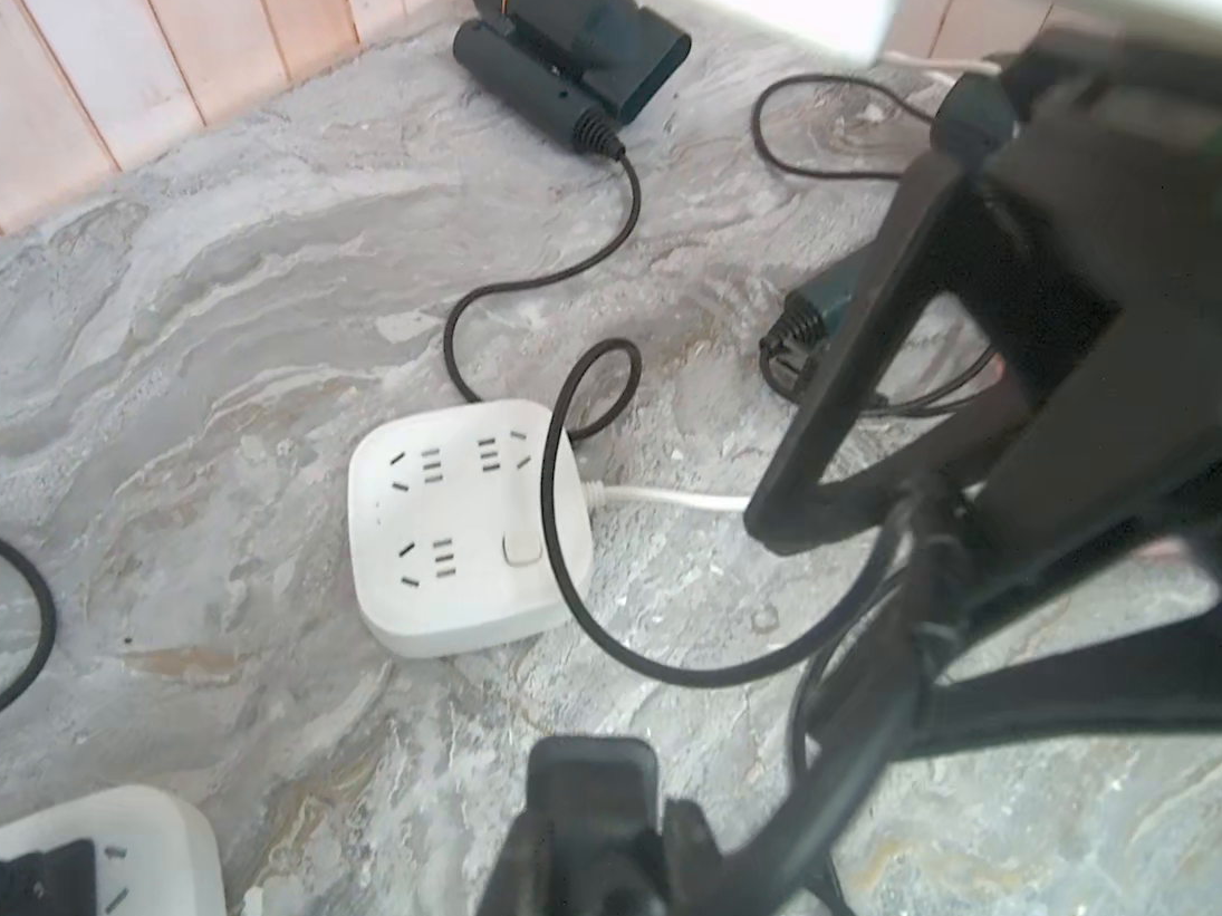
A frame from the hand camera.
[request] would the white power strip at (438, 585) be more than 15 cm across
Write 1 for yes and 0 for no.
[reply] 0
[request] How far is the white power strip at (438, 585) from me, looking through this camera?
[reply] 29.1 cm
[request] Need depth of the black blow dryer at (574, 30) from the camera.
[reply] 47.5 cm
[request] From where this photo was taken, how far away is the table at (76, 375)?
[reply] 37.3 cm
